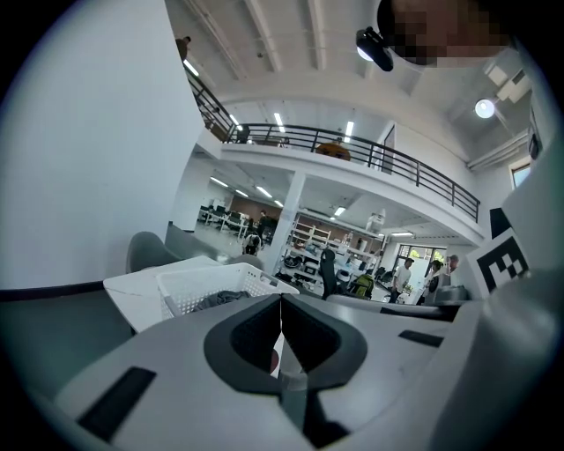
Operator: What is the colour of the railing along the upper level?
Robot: The railing is black.
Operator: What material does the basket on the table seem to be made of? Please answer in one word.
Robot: Plastic
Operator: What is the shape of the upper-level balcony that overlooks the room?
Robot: The balcony appears curved in the image.
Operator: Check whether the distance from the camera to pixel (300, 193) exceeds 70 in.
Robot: Yes.
